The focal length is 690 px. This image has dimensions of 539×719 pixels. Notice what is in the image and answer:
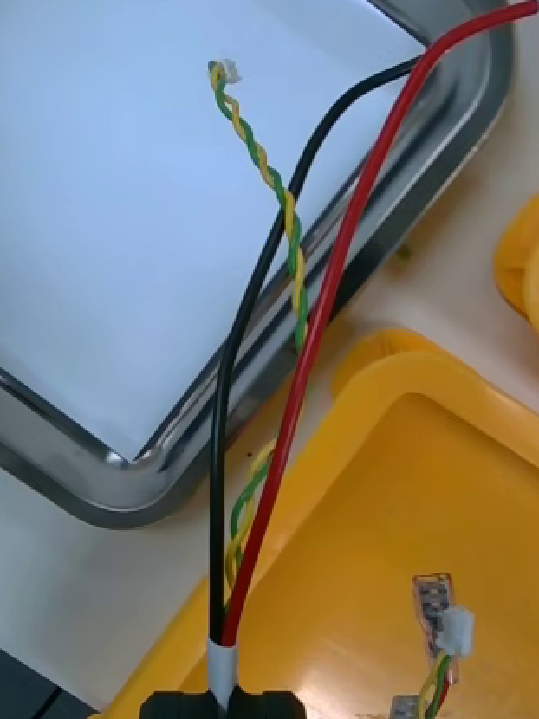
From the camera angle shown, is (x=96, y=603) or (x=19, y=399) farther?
(x=96, y=603)

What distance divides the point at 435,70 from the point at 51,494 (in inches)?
9.08

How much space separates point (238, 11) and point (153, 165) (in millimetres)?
65

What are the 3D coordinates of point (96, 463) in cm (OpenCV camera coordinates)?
(-7.9, 4.7, 30.5)

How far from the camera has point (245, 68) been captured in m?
0.265

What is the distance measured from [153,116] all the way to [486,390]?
0.537ft

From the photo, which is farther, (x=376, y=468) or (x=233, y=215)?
(x=376, y=468)

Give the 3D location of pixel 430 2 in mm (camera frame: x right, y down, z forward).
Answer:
(55, -123, 243)

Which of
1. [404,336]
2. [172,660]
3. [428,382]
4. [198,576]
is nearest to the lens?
[428,382]

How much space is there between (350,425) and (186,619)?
10.2cm

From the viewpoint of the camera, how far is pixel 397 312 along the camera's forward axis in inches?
11.44

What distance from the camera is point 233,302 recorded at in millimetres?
289

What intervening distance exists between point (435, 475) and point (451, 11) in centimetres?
18.3

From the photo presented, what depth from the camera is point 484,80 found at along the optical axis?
0.776ft

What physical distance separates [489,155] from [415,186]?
47 millimetres

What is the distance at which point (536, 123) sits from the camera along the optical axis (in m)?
0.269

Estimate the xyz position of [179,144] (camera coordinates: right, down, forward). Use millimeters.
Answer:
(-36, -86, 274)

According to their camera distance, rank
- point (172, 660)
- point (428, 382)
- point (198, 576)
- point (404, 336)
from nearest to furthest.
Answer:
point (428, 382), point (172, 660), point (404, 336), point (198, 576)

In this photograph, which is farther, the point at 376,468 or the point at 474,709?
the point at 474,709

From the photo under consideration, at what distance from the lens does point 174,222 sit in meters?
0.282

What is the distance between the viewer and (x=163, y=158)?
0.903 feet

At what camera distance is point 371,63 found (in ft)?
0.865

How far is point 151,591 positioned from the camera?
335 mm
